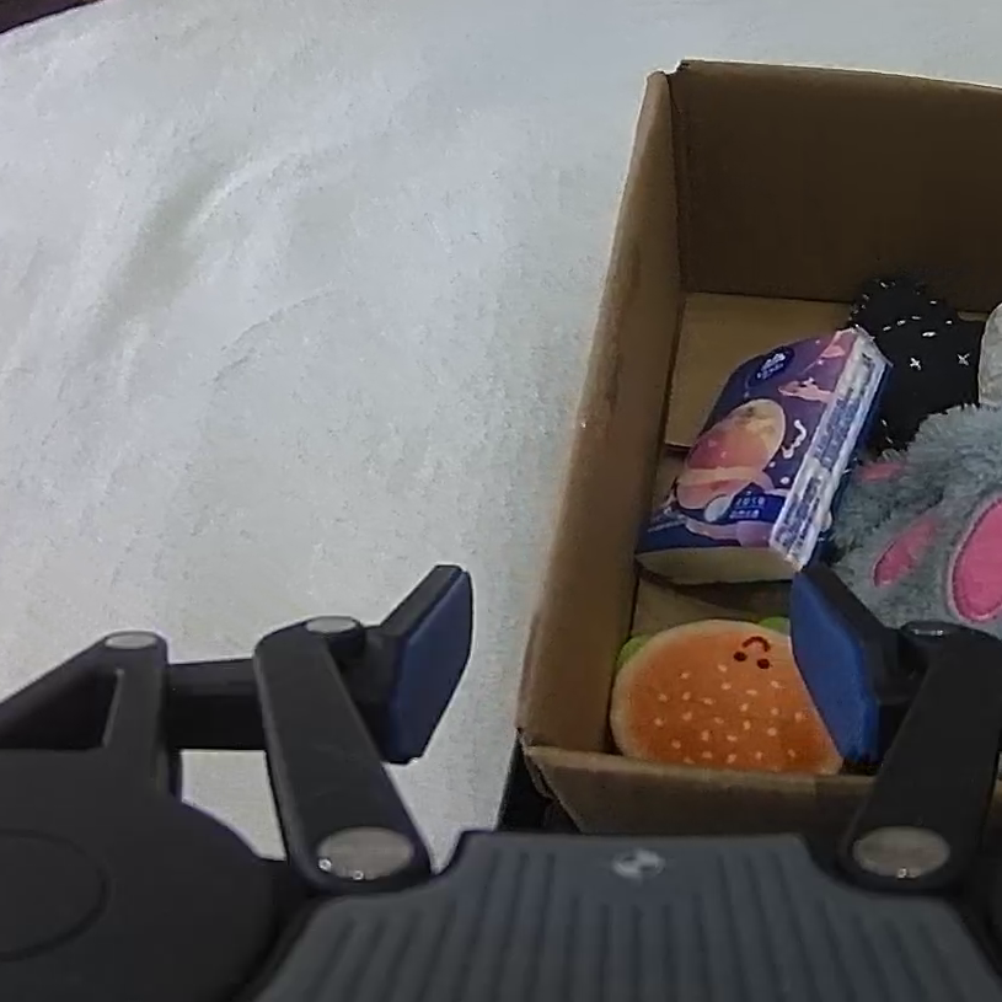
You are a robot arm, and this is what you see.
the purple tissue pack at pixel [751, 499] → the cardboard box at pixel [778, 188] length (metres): 0.113
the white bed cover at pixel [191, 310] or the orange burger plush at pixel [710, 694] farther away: white bed cover
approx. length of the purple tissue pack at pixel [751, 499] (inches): 3.1
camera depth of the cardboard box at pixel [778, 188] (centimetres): 28.8
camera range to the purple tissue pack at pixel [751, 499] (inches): 8.7
